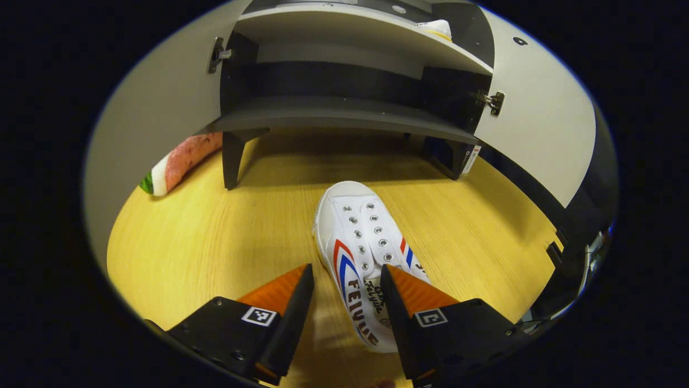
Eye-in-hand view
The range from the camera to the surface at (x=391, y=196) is 284 mm.
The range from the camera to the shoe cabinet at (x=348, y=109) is 246 mm.
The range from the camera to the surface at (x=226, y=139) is 196 mm.
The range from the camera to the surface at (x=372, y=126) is 217 mm.
